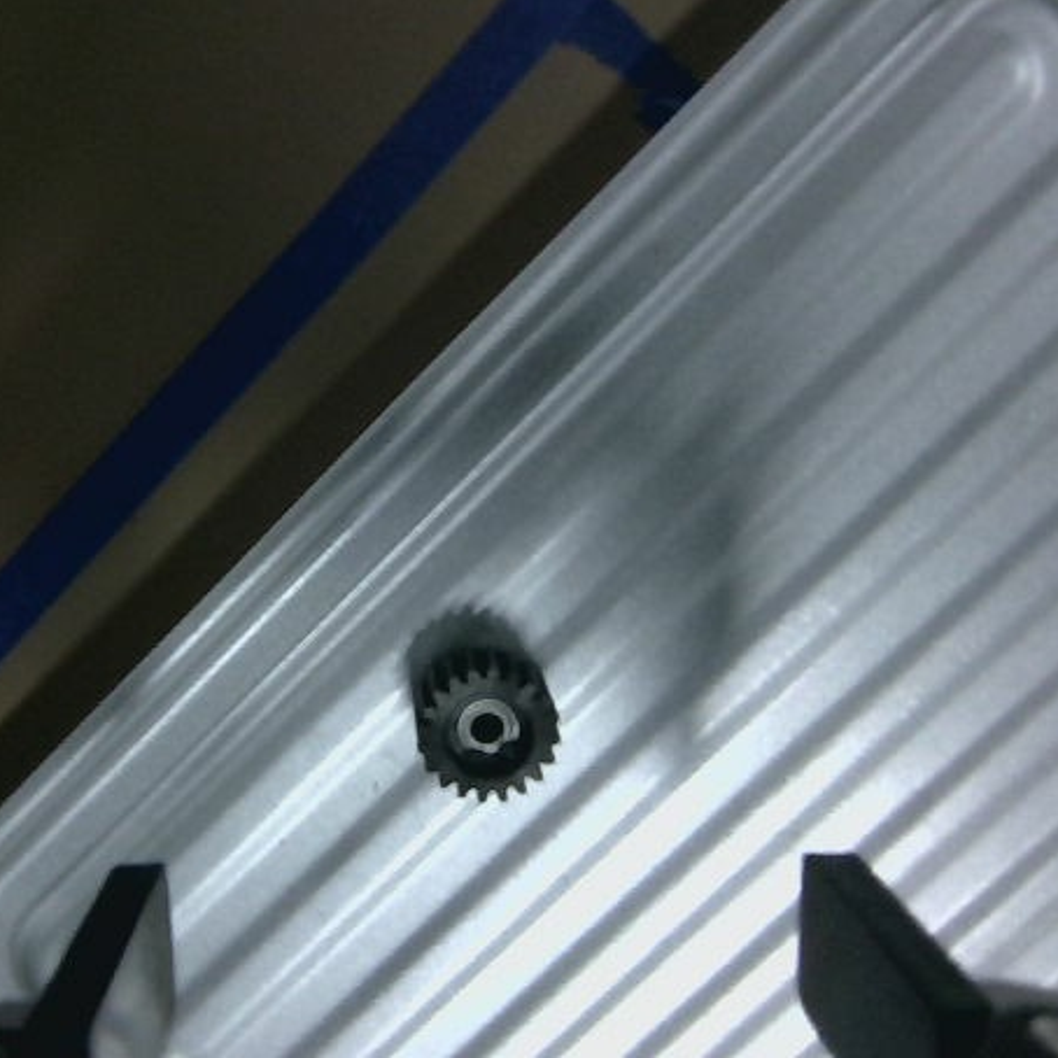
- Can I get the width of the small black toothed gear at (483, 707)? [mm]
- roughly 21 mm
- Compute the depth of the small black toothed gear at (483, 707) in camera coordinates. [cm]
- roughly 16.4 cm
